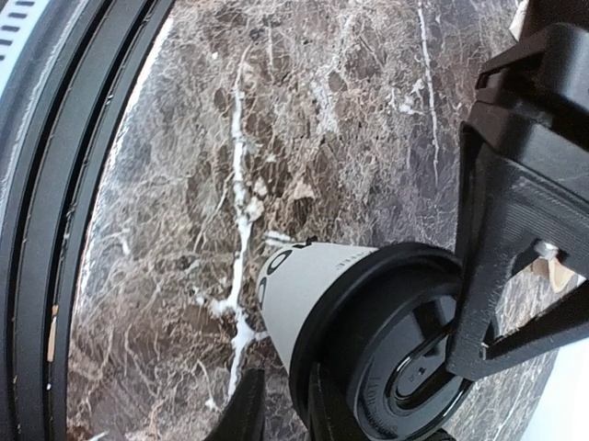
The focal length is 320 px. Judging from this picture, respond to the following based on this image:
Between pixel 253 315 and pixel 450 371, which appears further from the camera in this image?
pixel 253 315

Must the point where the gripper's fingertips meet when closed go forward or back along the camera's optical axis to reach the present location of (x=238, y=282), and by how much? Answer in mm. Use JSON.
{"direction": "forward", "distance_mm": 102}

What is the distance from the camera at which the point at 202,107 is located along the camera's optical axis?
18.2cm

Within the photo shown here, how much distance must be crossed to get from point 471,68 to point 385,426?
333 mm

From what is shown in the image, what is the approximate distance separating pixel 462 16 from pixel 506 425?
589 mm

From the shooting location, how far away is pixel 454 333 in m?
0.081

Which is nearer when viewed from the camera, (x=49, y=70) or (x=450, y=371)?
(x=450, y=371)

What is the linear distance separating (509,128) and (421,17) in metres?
0.276

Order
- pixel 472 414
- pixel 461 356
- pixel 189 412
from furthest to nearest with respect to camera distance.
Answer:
pixel 472 414 → pixel 189 412 → pixel 461 356

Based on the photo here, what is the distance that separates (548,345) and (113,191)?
0.702 feet

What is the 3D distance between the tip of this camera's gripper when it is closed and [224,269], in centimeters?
10.8

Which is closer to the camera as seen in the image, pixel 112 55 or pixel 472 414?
pixel 112 55

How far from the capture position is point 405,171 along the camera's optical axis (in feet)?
0.773

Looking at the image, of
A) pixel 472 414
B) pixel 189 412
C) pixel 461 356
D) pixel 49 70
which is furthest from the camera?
pixel 472 414

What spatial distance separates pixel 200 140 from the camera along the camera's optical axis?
7.20 inches

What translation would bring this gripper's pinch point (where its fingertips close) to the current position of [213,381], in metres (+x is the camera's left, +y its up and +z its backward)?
(0.049, -0.058, -0.099)

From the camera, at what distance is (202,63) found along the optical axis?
0.590ft

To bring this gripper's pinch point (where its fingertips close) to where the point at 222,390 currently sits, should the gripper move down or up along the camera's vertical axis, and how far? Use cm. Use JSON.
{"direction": "down", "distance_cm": 6.6}

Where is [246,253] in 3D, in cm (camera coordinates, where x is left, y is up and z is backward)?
(2.5, -2.0, -19.6)

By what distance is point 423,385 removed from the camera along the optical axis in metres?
0.096

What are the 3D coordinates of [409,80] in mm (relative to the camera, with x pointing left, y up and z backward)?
(-105, 120, -236)

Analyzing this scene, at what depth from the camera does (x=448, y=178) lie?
0.833 feet

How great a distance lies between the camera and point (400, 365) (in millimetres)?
89

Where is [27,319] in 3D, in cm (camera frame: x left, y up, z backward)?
(16.5, -6.3, -14.8)

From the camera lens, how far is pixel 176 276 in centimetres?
18.2

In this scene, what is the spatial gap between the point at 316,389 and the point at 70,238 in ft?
0.536

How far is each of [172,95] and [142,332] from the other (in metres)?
0.149
